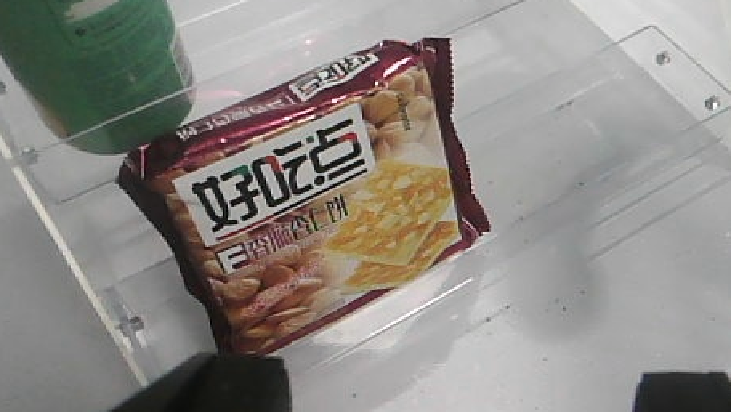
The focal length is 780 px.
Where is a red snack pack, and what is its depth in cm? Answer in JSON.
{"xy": [308, 197], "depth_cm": 33.8}
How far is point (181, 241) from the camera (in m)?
0.321
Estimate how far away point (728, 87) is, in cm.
50.9
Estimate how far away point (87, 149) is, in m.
0.320
